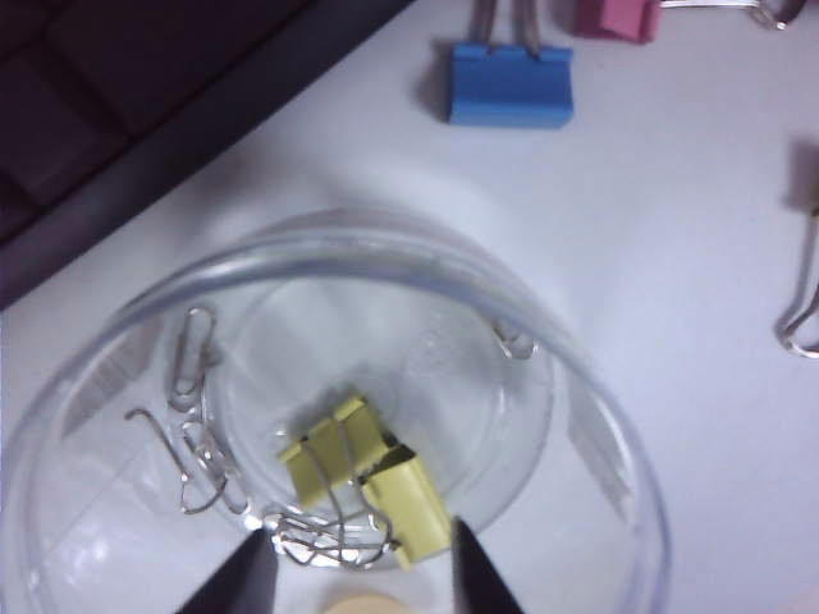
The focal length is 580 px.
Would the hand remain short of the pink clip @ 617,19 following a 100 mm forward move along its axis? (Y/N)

N.

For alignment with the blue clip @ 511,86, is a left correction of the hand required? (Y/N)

N.

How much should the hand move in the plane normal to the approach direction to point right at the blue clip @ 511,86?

27 mm right and 61 mm up.

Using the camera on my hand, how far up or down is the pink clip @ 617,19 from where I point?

73 mm up.

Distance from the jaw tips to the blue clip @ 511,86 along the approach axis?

Around 62 mm.

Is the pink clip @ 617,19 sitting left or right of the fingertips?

Right.

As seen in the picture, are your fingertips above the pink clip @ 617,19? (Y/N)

N.

